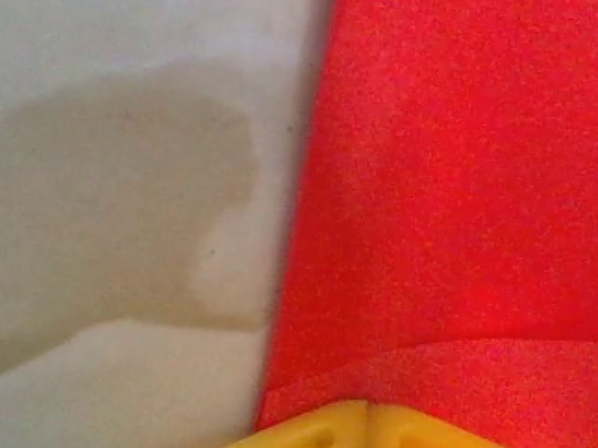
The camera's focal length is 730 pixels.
Compute the depth of pixel (252, 243) in camera coordinates. Report lengths in centimetres. A rough figure will do. Tell me briefly.
Roughly 8 cm.
Determine whether pixel (352, 336) is positioned at a distance of less than 6 cm from the camera. True or false?
False
Estimate the camera's range to pixel (313, 178). Report lengths in centimetres. A rough figure will do. Tell me briefly.
About 8 cm.
